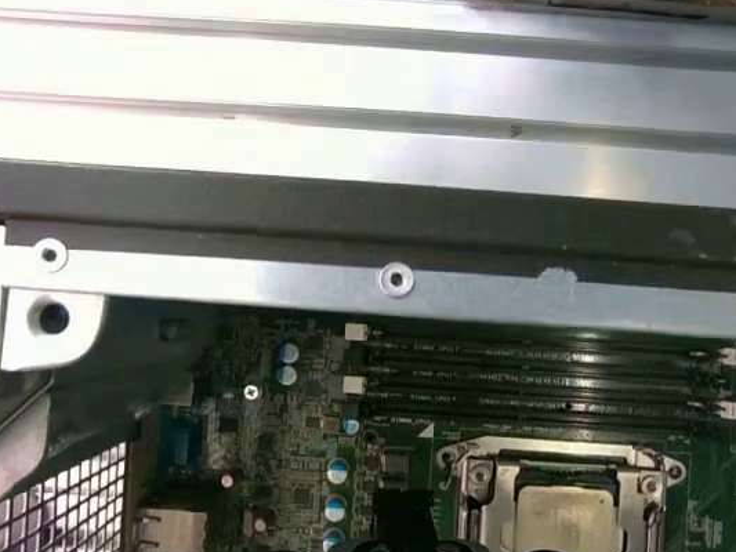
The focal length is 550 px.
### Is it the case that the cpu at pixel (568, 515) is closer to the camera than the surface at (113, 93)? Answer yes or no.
yes

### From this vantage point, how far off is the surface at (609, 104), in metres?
It's about 0.259 metres away.

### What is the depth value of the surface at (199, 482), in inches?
Close to 8.5 inches.

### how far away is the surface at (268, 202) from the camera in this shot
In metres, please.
0.078 metres.

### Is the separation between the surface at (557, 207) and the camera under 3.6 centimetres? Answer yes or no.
no

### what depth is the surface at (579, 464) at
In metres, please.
I'd say 0.219 metres.

